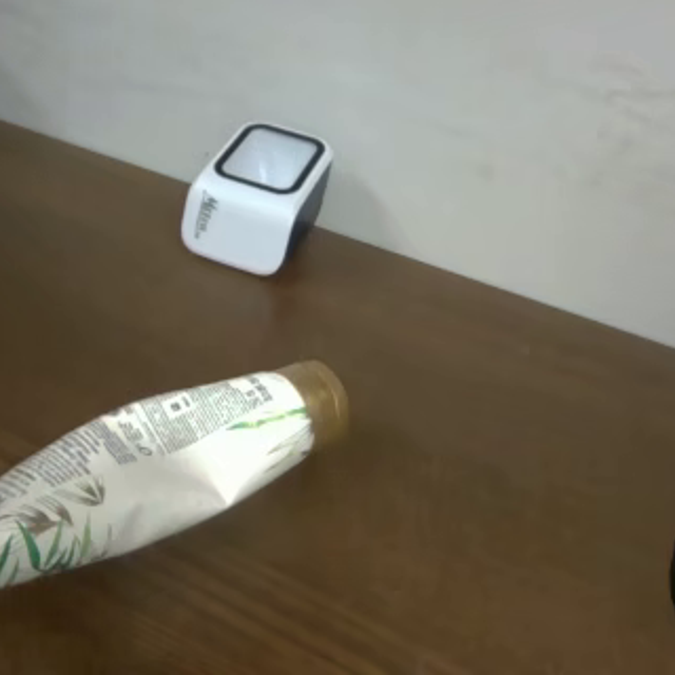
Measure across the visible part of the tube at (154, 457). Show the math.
Actual span ≈ 6.2 cm
Endpoints: (131, 403), (184, 527)
Span in pixels = √((184 - 131)² + (527 - 403)²) = 135 px
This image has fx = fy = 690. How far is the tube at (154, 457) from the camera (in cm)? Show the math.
Depth = focal length × actual span / span in pixels = 690 × 6.2 / 135 = 31.7 cm
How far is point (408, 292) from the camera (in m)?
0.586
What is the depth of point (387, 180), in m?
0.632
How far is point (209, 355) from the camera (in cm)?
44.3
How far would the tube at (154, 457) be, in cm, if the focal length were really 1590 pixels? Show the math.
Depth = focal length × actual span / span in pixels = 1590 × 6.2 / 135 = 73.0 cm
